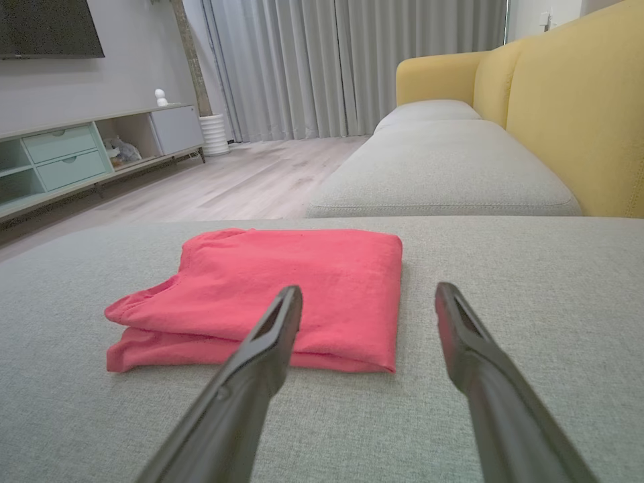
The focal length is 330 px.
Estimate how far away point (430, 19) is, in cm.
297.4
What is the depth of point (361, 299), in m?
0.236
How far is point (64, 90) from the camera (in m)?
2.053
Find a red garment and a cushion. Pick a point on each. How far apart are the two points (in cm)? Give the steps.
Red garment: at (189, 317), depth: about 23.5 cm
Cushion: at (436, 166), depth: about 72.2 cm
Difference in the image plane: about 38.2 cm
Depth difference = 72.2 - 23.5 = 48.7 cm
Total distance = sqrt(difference in the image plane^2 + depth difference^2) = sqrt(38.2^2 + 48.7^2) = 61.9 cm
